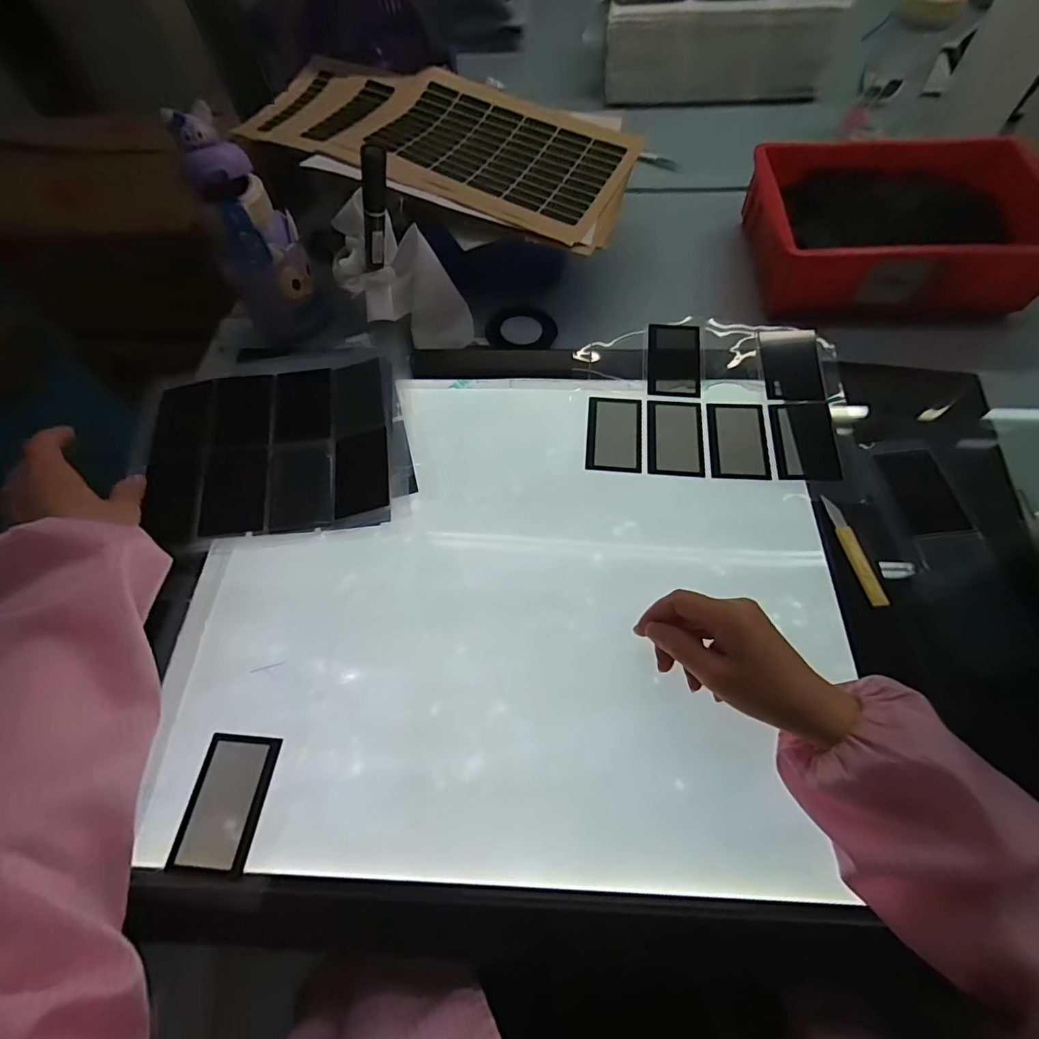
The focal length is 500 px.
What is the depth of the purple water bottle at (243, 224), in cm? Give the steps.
Opposite edges: (197, 100), (299, 344)
Real span ≈ 26.6 cm
Span in pixels = √((299 - 197)² + (344 - 100)²) = 264 px
Distance from the camera = focal length × real span / span in pixels = 500 × 26.6 / 264 = 50.4 cm
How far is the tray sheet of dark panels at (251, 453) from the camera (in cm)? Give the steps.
Opposite edges: (145, 468), (390, 437)
Real span ≈ 22.9 cm
Span in pixels = √((390 - 145)² + (468 - 437)²) = 247 px
Distance from the camera = focal length × real span / span in pixels = 500 × 22.9 / 247 = 46.4 cm
